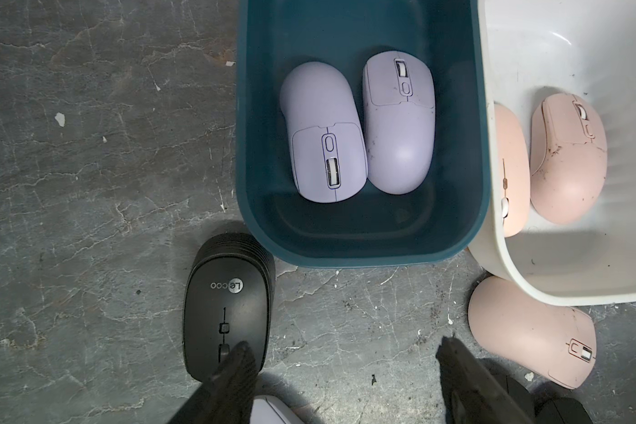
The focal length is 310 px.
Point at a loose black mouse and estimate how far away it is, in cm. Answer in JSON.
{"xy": [224, 307], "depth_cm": 20.6}
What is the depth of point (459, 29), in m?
0.23
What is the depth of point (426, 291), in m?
0.26
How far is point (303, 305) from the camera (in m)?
0.24
